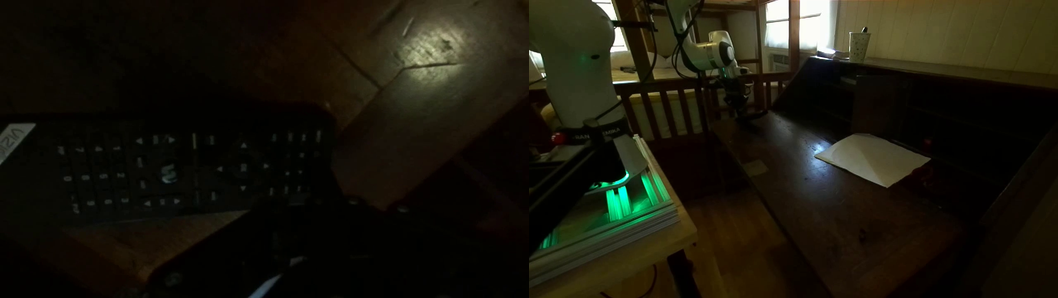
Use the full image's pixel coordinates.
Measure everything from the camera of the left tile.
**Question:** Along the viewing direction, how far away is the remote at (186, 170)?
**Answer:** Relative to the camera, the remote at (186, 170) sits at a depth of 165 millimetres.

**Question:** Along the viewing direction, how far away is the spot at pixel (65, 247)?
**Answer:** Relative to the camera, the spot at pixel (65, 247) sits at a depth of 232 millimetres.

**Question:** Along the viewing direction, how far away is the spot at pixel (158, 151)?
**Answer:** Relative to the camera, the spot at pixel (158, 151) sits at a depth of 160 millimetres.

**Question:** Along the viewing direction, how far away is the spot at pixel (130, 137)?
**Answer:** Relative to the camera, the spot at pixel (130, 137) sits at a depth of 156 millimetres.

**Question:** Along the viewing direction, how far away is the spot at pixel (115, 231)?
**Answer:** Relative to the camera, the spot at pixel (115, 231) sits at a depth of 223 millimetres.

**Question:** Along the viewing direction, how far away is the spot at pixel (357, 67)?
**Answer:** Relative to the camera, the spot at pixel (357, 67) sits at a depth of 168 millimetres.

